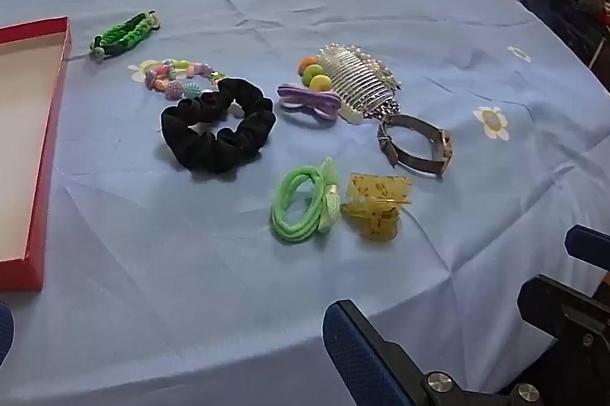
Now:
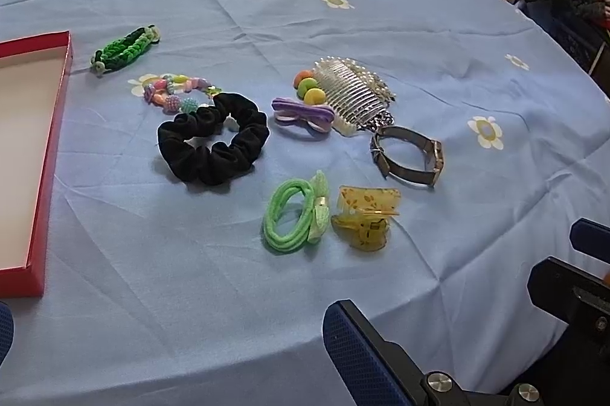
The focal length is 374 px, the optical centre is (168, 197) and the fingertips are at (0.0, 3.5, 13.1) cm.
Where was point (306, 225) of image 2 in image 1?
[316, 214]
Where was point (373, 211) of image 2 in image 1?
[385, 199]
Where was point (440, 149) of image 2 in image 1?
[448, 138]
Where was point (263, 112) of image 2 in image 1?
[269, 98]
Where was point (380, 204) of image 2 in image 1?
[391, 192]
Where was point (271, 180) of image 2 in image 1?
[278, 167]
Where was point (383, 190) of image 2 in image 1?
[394, 178]
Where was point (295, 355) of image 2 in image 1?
[305, 350]
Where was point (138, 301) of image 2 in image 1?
[141, 295]
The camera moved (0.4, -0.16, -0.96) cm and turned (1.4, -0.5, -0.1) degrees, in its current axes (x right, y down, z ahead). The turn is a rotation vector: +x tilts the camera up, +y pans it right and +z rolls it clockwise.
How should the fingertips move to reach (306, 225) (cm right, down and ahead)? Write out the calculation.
In image 1: (316, 214)
Lens distortion: small
Without the rotation = (316, 214) rotated by (-1.4, 0.5, 0.1) degrees = (320, 224)
Shift in x = 320 - 306 = 14 px
Pixels from centre = 320 - 168 = 152 px
Depth = (focal length * move right - pixels from centre * move ahead) / shift = (374 * 0.4 - 152 * (-0.96)) / 14 = (149.6 - (-145.92)) / 14 = 295.52 / 14 = 21.1 cm
Right of the camera ~ 8.2 cm
Down from the camera ~ 1.7 cm
Offset = (right, down, depth) - fingertips = (8.2, 1.7, 21.1) - (0.0, 3.5, 13.1) = (8.2, -1.8, 8.0) cm
Would the fingertips close on that exact spot? no
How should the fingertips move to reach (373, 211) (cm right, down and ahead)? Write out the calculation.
In image 1: (385, 199)
Lens distortion: too large to triangulate
Depth by eye ~ 19.2 cm
Right of the camera ~ 11.8 cm
Down from the camera ~ 0.8 cm
Offset = (right, down, depth) - fingertips = (11.8, 0.8, 19.2) - (0.0, 3.5, 13.1) = (11.8, -2.7, 6.1) cm
Would the fingertips close on that exact spot? no
